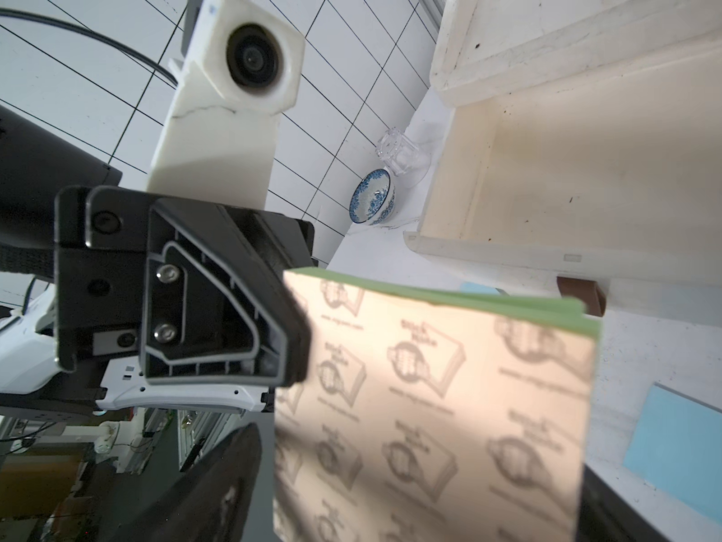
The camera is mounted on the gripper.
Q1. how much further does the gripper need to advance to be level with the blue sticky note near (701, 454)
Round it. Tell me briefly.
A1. It's 10 cm.

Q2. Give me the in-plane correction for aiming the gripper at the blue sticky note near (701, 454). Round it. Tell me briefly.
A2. That's 26 cm to the right and 15 cm down.

